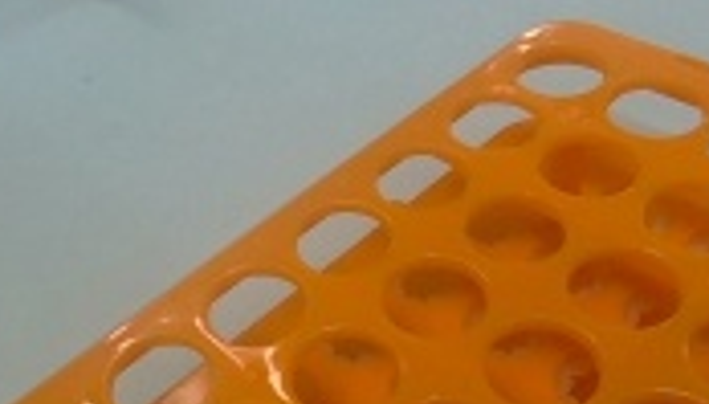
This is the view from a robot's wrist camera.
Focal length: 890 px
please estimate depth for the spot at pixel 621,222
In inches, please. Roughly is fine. 7 inches
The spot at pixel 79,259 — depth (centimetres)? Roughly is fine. 24 centimetres
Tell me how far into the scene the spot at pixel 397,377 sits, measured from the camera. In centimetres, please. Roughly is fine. 15 centimetres
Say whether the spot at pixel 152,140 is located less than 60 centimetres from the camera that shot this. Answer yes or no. yes
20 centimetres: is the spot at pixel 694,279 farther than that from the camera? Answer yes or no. no
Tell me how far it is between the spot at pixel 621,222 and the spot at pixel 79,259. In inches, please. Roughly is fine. 6 inches
